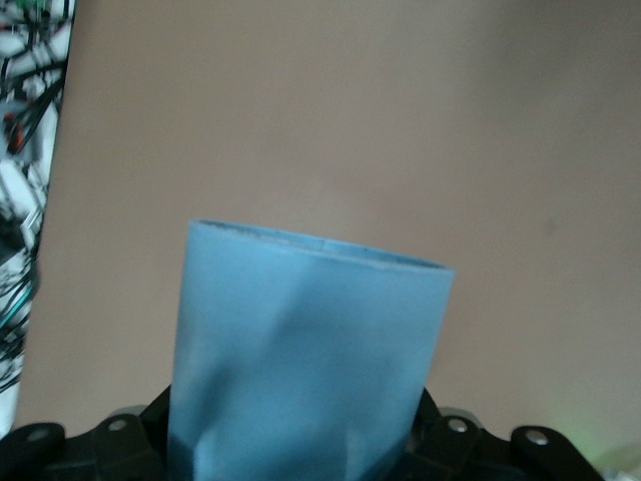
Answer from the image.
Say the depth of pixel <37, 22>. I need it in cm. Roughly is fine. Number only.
53
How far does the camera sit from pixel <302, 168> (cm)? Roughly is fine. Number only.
52
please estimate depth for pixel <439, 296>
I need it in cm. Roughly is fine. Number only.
12
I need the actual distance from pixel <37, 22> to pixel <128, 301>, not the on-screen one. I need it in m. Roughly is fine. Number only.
0.43
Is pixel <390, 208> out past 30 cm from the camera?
Yes
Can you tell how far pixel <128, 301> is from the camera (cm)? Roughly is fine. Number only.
67
